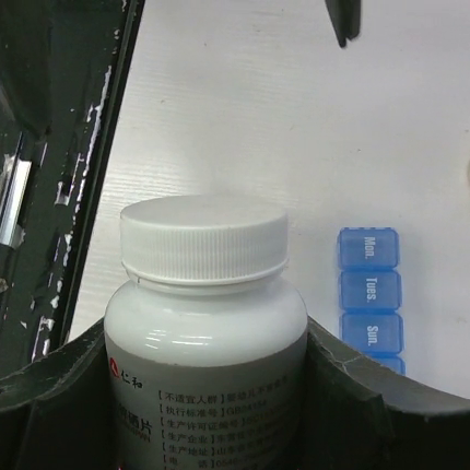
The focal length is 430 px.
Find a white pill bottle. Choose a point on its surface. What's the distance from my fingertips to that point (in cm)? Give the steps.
Where the fingertips would meet: pixel (209, 311), depth ~ 14.9 cm
White pill bottle: pixel (206, 325), depth ~ 8.4 cm
Ahead = object depth - fingertip depth = 8.4 - 14.9 = -6.5 cm
Right of the fingertips ~ 0.0 cm
Down from the fingertips ~ -0.5 cm
Straight-line distance = sqrt(ahead**2 + right**2 + down**2) = sqrt((-6.5)**2 + 0.0**2 + (-0.5)**2) = 6.5 cm
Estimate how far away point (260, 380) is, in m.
0.087
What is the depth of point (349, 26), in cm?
10.2
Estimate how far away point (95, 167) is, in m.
0.337
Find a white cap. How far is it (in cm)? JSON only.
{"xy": [194, 239], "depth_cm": 8.1}
